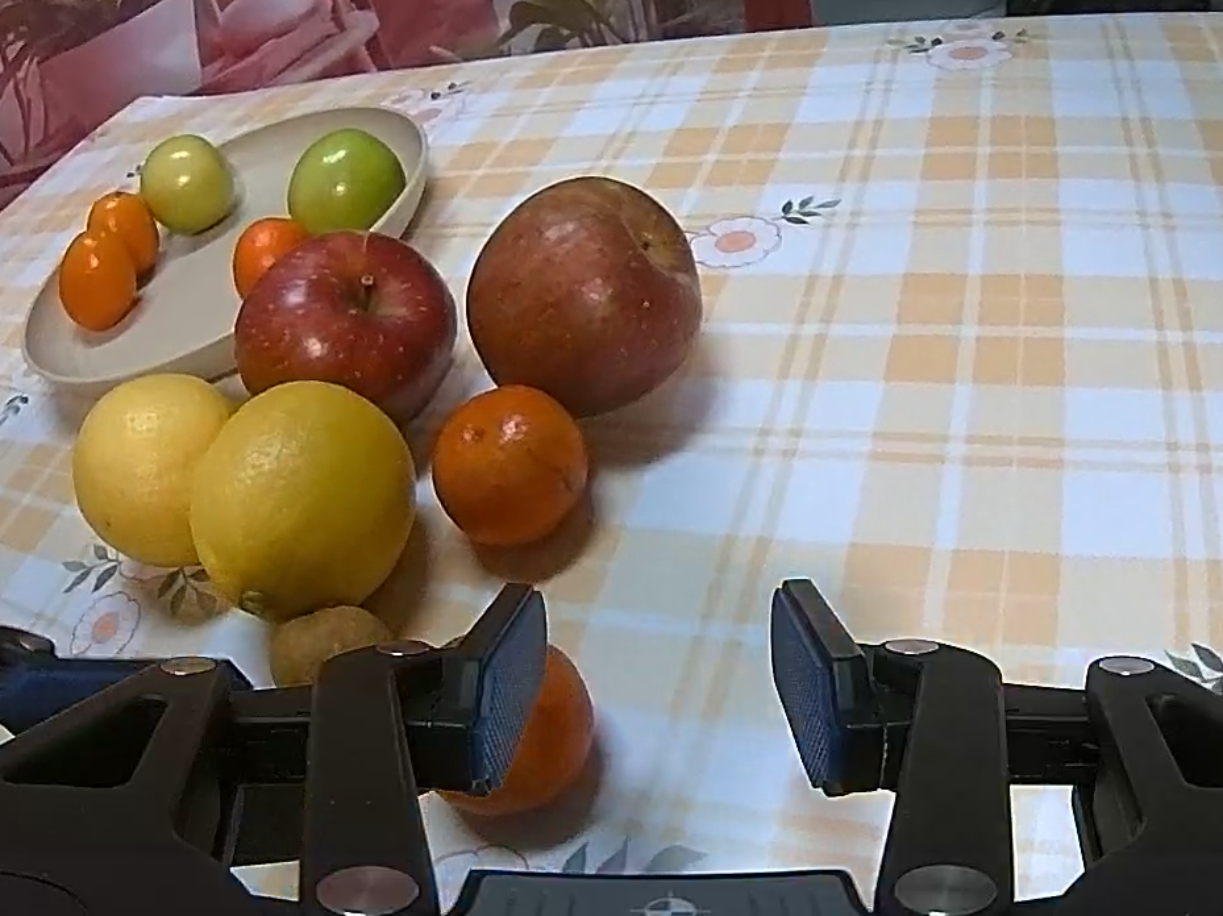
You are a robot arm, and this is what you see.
Q1. If a portrait-mode effect kept the foreground crisp and blurred the background, which of the green apple at (x=348, y=175) or the orange at (x=508, y=454) would end up blurrier?
A1. the green apple

Q2. In a depth map from this camera where larger values mean farther, would the green apple at (x=348, y=175) have a larger value than the orange at (x=508, y=454)?
A2. yes

Q3. Which direction, right or left, is a sideways-moving arm going if it passes over the red apple at (x=582, y=288) before the green apple at (x=348, y=175)?
A3. left

Q4. If this photo were mirrored by mistake, on which side of the red apple at (x=582, y=288) would the green apple at (x=348, y=175) appear, right or left?
A4. right

Q5. Turn the image a quarter turn anticlockwise: which of the orange at (x=508, y=454) or the green apple at (x=348, y=175) is then nearer the left-hand edge?
A5. the green apple

